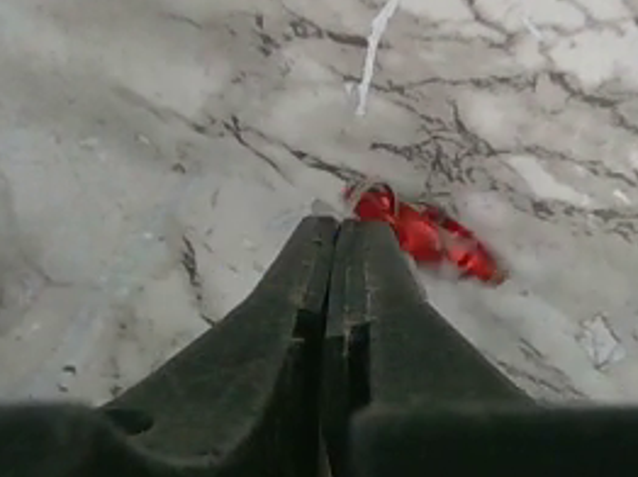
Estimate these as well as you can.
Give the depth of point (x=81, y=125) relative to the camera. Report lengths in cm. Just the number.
20.6

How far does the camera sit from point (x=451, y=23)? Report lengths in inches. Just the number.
7.9

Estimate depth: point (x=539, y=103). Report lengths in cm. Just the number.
20.2

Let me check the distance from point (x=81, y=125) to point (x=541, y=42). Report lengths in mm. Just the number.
100

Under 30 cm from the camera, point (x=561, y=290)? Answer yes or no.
yes

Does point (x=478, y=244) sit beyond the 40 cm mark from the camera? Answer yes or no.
no

